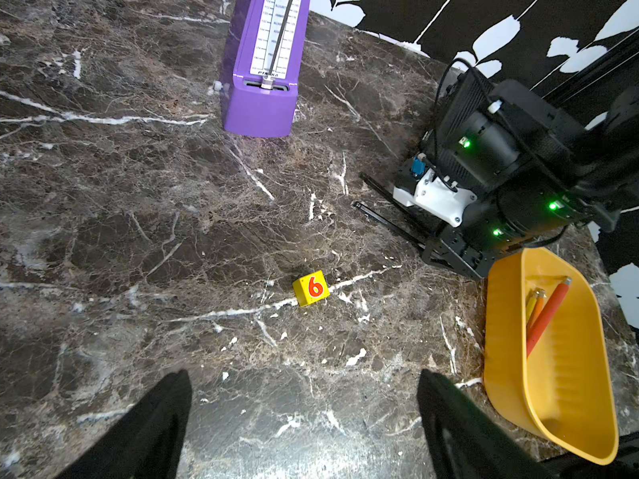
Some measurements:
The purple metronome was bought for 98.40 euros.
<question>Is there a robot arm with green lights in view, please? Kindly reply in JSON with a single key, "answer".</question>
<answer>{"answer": "yes"}</answer>
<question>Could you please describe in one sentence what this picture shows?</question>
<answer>A gripper camera looks down on a dark marbled surface holding a purple metronome, a small yellow cube with a red number, a yellow container with pencil-like sticks in it, and a black robot arm with green lights.</answer>
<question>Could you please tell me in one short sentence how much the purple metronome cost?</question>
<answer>The purple metronome cost 98.40 euros.</answer>
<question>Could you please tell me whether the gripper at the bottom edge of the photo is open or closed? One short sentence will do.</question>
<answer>The gripper is open.</answer>
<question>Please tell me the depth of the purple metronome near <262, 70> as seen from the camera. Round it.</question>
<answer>Depth: 29 cm.</answer>
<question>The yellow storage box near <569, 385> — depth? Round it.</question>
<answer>Close to 42 cm.</answer>
